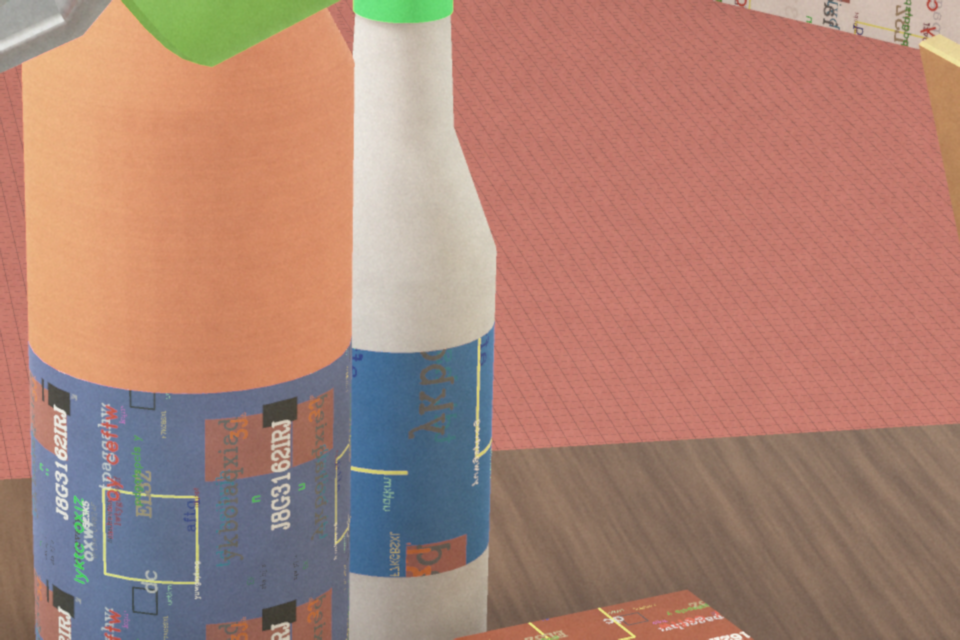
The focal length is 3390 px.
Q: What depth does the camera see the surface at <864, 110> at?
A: 387.5 centimeters
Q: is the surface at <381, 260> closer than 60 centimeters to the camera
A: no
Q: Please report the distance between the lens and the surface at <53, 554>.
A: 92.1 centimeters
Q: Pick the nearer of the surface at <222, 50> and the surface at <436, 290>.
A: the surface at <222, 50>
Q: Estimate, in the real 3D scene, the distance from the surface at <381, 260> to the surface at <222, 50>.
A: 56.9 centimeters
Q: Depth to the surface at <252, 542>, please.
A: 90.5 centimeters
